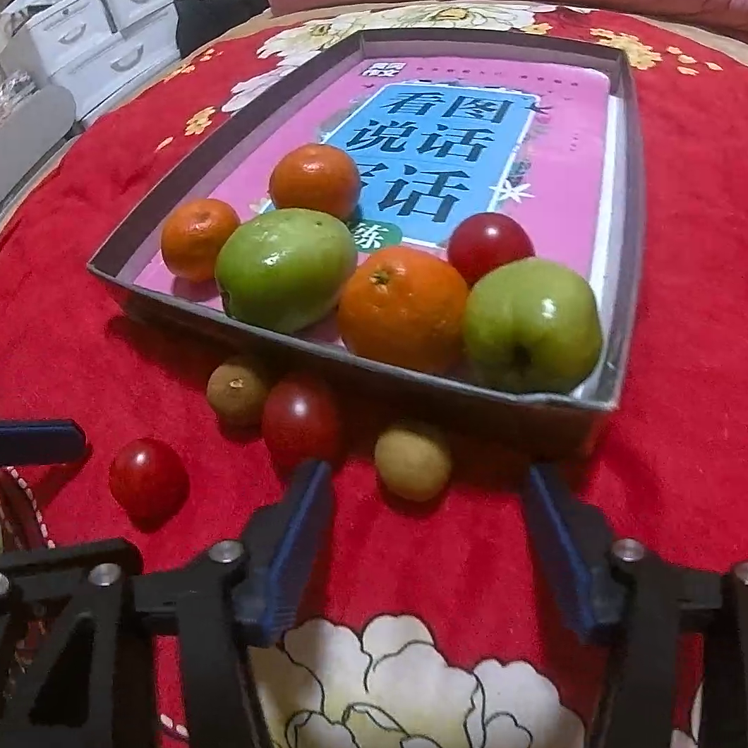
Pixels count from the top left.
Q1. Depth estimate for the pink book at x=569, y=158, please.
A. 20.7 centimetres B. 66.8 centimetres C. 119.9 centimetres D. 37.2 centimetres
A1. A. 20.7 centimetres

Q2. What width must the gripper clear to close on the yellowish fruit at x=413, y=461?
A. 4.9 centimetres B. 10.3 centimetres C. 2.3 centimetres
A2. C. 2.3 centimetres

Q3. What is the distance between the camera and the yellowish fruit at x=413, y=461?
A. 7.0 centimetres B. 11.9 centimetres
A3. B. 11.9 centimetres

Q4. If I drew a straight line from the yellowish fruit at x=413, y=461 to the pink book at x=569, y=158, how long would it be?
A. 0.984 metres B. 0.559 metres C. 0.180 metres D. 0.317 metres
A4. C. 0.180 metres

